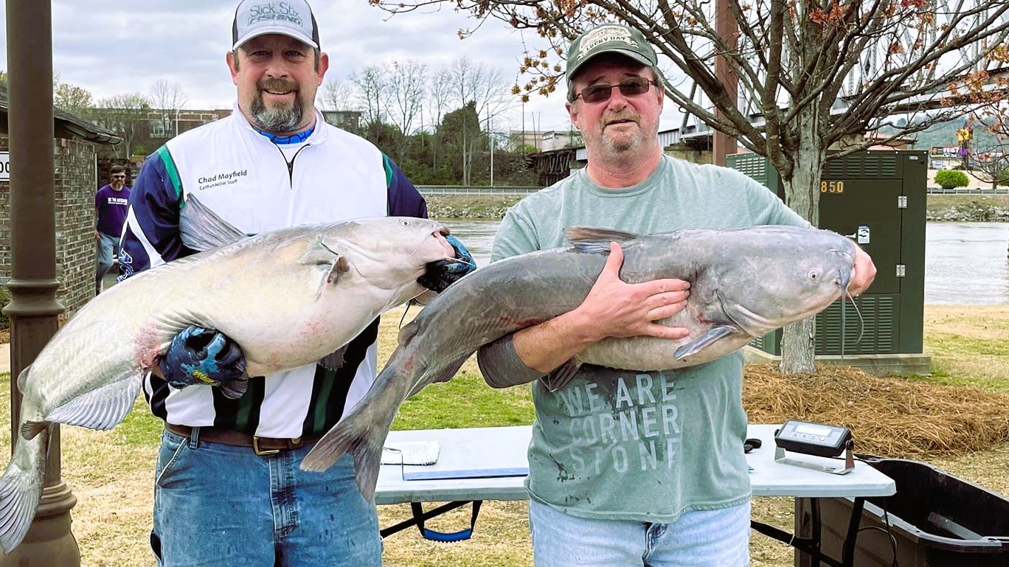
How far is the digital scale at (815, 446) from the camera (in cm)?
409.8
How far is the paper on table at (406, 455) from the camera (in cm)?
419.5
